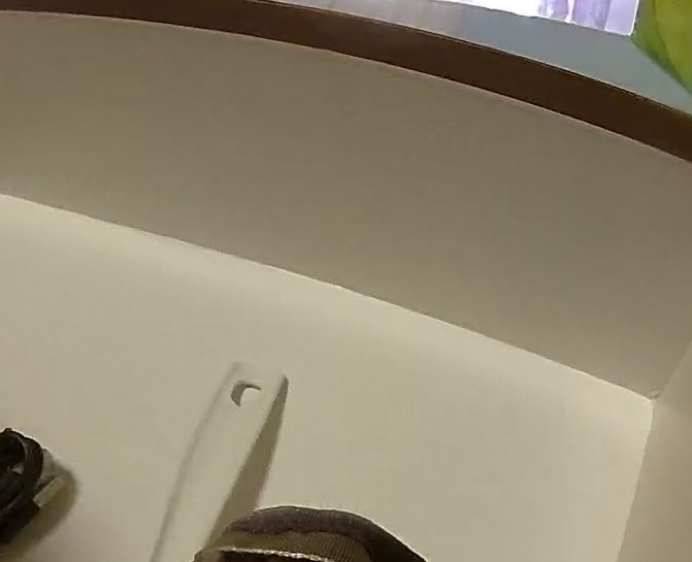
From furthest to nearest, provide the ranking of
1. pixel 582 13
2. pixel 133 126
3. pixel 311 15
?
pixel 582 13 > pixel 133 126 > pixel 311 15

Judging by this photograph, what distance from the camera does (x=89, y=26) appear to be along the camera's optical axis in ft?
0.808

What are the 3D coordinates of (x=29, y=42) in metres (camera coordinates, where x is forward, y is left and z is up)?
(0.260, 0.113, 0.094)

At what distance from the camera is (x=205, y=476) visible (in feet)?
0.785

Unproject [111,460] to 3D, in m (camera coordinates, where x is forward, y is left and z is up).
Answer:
(0.247, 0.079, -0.059)

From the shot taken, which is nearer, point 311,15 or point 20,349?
point 311,15

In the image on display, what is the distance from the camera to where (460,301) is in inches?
10.81

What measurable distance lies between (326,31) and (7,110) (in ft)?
0.493

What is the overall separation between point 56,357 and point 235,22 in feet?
0.460

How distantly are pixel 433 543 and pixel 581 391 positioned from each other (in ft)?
0.268

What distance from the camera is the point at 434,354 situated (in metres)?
0.277

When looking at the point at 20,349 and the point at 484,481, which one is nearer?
the point at 484,481

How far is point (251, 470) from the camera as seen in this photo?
0.801 feet

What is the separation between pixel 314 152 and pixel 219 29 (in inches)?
2.02

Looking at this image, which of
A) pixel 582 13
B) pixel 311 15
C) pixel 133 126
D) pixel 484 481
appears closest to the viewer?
pixel 311 15

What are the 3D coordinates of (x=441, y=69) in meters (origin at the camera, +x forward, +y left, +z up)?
(0.213, -0.027, 0.061)

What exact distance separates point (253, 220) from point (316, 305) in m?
0.040

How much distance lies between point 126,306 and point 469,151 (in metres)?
0.146

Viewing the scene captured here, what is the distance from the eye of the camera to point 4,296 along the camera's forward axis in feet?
0.976

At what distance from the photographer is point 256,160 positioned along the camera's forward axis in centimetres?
26.4

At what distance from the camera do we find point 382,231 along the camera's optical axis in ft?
0.872

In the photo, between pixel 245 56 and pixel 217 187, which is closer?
pixel 245 56

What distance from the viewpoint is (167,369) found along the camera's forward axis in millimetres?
272
